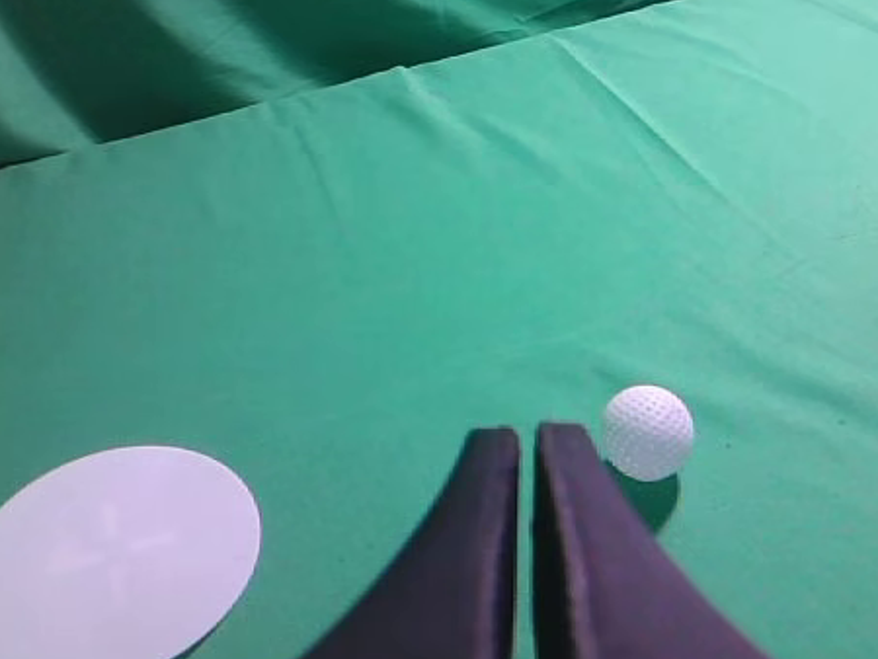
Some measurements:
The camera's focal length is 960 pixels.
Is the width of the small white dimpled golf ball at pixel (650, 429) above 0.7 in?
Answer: Yes.
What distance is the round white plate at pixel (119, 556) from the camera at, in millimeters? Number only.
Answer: 406
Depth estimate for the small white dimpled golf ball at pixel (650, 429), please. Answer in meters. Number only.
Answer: 0.396
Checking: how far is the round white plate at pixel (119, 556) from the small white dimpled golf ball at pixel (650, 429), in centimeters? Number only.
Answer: 22.9
